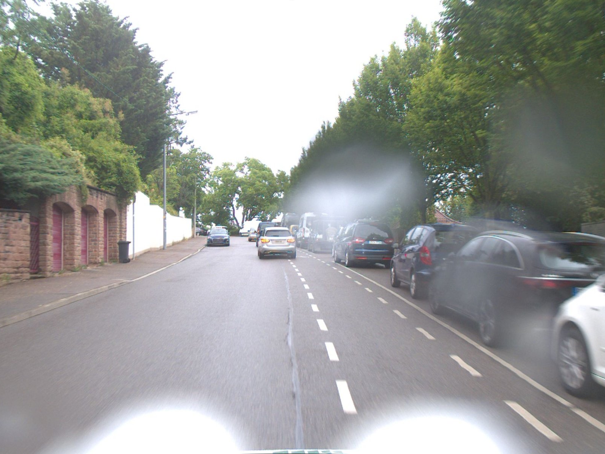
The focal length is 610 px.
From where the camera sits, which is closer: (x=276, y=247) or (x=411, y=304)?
(x=411, y=304)

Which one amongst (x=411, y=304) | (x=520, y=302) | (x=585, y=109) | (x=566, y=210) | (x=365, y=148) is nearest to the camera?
(x=520, y=302)

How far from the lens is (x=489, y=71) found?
12.8 meters

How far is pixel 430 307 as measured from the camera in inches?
472

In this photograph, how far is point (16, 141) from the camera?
17.7m

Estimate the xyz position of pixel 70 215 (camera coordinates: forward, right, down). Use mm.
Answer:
(21414, -8208, -395)

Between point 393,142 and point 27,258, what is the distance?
1300cm

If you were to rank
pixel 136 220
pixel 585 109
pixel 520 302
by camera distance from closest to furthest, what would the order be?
pixel 520 302
pixel 585 109
pixel 136 220

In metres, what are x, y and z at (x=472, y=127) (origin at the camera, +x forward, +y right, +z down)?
(15.62, 4.32, -2.41)

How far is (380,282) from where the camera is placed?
16802 millimetres

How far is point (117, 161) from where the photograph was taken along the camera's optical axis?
26269mm

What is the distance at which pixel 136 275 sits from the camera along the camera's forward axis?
2029 centimetres

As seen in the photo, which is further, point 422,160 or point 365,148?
point 365,148

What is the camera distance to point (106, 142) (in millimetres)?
27747

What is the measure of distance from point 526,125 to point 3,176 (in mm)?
13063

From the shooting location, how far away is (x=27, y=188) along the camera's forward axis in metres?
16.4

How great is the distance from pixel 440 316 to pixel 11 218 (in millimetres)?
11480

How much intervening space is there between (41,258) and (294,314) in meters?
10.7

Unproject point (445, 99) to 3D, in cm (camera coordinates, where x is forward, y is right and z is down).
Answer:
(1589, 370, -315)

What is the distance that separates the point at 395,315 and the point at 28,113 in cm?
1673

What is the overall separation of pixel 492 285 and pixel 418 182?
47.5 ft

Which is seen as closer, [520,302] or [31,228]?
[520,302]

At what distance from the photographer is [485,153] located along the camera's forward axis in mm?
15638
